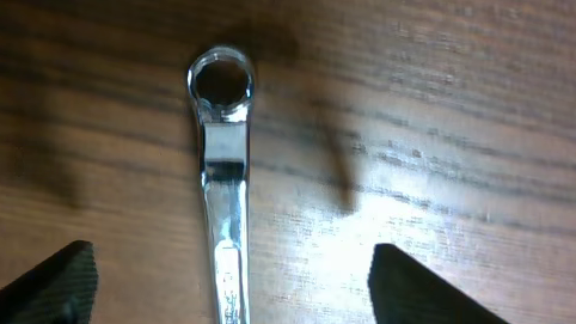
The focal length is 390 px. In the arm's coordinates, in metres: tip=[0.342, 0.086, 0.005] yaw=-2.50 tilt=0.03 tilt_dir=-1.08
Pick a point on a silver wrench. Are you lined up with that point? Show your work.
Silver wrench: at (220, 73)
Spot straight below the gripper: (231, 232)
Error right in the picture ≈ -0.002 m
Error up in the picture ≈ 0.044 m
Picture right, in the arm's axes = (cos(yaw), sin(yaw)) = (cos(-2.50), sin(-2.50)) = (-0.801, -0.598)
Picture up, in the arm's axes = (-sin(yaw), cos(yaw)) = (0.598, -0.801)
Move = error right * picture right + error up * picture up = -0.002 * (-0.801, -0.598) + 0.044 * (0.598, -0.801) = (0.028, -0.034) m
Target = tip + move = (0.342, 0.086) + (0.028, -0.034) = (0.370, 0.052) m
Length of the move = sqrt(0.028^2 + (-0.034)^2) = 0.044 m
Lined up (within 0.02 m)? 0.044 >= 0.02, so no
